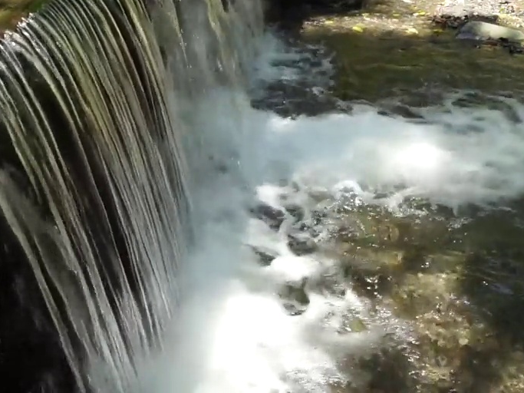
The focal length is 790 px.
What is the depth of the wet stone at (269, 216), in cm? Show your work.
Endpoints: (251, 207), (279, 227)
True span ≈ 20.6 cm
Span in the image = √((279 - 251)² + (227 - 207)²) = 34 px
Depth = focal length × true span / span in the image = 790 × 20.6 / 34 = 478.6 cm
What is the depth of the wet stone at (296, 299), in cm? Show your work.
Endpoints: (294, 281), (294, 315)
True span ≈ 17.1 cm
Span in the image = 315 - 281 = 34 px
Depth = focal length × true span / span in the image = 790 × 17.1 / 34 = 397.3 cm
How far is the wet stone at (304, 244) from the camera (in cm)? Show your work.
Endpoints: (287, 243), (317, 249)
True span ≈ 16.9 cm
Span in the image = √((317 - 287)² + (249 - 243)²) = 31 px
Depth = focal length × true span / span in the image = 790 × 16.9 / 31 = 430.7 cm
